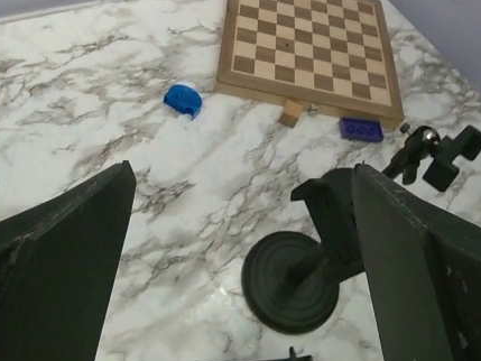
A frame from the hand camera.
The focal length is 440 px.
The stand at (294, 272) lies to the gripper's right.
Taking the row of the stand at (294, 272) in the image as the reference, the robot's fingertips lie above it.
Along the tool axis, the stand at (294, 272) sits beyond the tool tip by 95mm.
